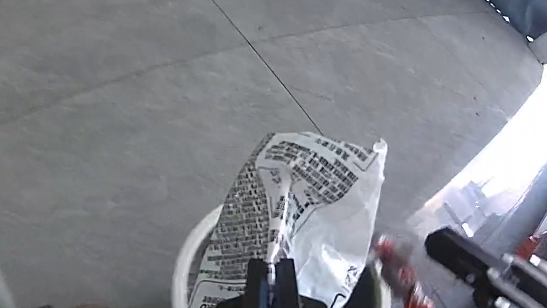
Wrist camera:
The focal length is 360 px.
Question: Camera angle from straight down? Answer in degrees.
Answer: roughly 37 degrees

